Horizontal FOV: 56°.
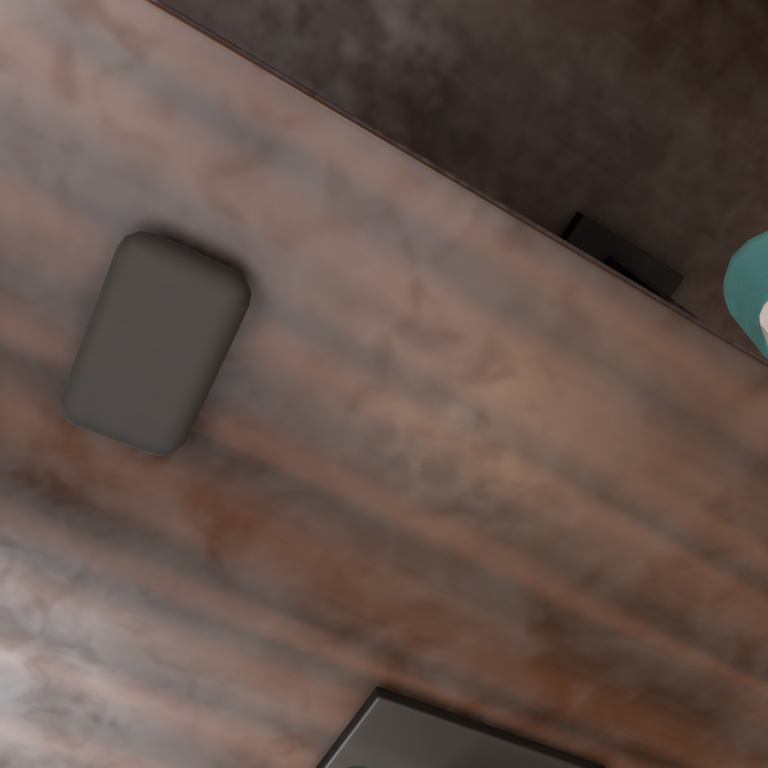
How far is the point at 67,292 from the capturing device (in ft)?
1.068

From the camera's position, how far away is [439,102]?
1009 mm

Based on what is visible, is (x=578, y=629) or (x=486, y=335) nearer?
(x=486, y=335)

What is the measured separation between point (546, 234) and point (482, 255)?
3.1 centimetres

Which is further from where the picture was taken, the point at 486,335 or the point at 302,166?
the point at 486,335

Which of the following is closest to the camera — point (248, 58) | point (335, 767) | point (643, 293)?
point (248, 58)

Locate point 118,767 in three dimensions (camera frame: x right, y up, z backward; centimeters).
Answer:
(-16.9, -24.4, -46.0)

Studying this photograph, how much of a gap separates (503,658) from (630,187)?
0.840 meters

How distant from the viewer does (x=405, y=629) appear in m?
0.428

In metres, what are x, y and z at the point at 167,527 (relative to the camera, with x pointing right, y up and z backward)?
(-0.115, -0.076, -0.384)

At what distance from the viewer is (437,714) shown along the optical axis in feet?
1.478

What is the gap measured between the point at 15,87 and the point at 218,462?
0.188 meters

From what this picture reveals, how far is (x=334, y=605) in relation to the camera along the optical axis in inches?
16.37

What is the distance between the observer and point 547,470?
0.386 metres

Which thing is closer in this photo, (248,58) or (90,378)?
(248,58)

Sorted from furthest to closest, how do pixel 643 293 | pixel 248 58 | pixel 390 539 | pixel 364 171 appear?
pixel 390 539 → pixel 643 293 → pixel 364 171 → pixel 248 58

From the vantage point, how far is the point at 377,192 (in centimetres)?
31.7

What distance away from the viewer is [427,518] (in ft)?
1.293

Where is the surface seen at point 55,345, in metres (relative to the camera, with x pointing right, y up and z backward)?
(-0.152, 0.018, -0.336)

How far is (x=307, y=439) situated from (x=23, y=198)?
167mm

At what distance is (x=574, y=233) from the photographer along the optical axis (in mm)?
1074

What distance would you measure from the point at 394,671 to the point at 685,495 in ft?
0.658

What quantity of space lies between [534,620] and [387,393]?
7.00 inches
